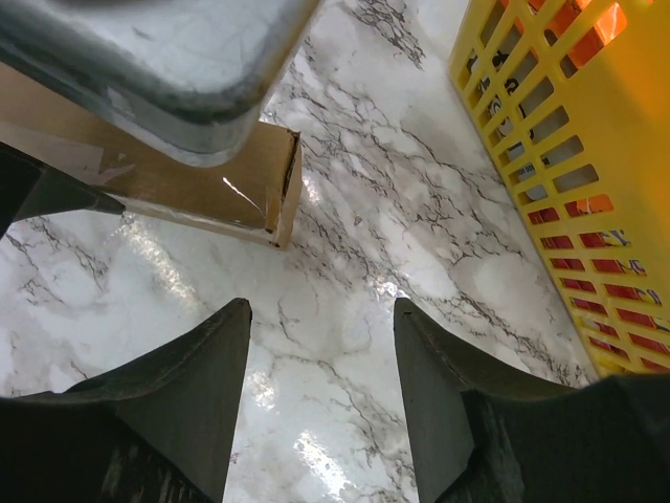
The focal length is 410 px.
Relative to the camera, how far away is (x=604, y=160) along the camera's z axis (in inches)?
6.72

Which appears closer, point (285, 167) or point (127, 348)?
point (285, 167)

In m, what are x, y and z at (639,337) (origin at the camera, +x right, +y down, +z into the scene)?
(0.159, 0.044, 0.214)

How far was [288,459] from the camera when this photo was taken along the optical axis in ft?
0.922

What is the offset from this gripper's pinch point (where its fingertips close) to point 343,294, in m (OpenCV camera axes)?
(0.010, 0.009, 0.136)

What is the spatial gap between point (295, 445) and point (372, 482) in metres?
0.059

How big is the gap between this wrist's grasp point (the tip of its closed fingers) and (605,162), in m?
0.134

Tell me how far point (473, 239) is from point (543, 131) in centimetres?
9.8

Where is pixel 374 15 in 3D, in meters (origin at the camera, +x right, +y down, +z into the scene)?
(0.026, -0.170, 0.290)

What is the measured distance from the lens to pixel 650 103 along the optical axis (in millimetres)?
136

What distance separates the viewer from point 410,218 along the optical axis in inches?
11.34

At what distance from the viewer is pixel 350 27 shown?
0.950 ft

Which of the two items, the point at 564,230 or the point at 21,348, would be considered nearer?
the point at 564,230

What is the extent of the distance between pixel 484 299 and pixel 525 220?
6.0 centimetres

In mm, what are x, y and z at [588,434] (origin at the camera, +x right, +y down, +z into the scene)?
(25, 18, 40)

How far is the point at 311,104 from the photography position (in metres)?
0.287

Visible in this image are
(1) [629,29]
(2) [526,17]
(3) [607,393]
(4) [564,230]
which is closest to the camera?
(3) [607,393]

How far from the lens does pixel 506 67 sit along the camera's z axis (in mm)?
207

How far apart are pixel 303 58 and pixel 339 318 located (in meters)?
0.184

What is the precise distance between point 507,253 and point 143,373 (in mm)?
263

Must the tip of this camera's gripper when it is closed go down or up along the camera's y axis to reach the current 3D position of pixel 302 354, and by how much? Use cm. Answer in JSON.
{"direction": "down", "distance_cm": 5.0}

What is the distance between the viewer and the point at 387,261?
0.287m

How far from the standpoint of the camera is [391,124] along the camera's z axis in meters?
0.289

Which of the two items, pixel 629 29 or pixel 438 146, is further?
pixel 438 146

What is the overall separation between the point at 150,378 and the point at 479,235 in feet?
0.832

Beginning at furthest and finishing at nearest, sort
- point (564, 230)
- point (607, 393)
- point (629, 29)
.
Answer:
point (564, 230)
point (629, 29)
point (607, 393)

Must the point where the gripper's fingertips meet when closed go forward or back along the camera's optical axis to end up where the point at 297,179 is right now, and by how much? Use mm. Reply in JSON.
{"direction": "forward", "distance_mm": 91}
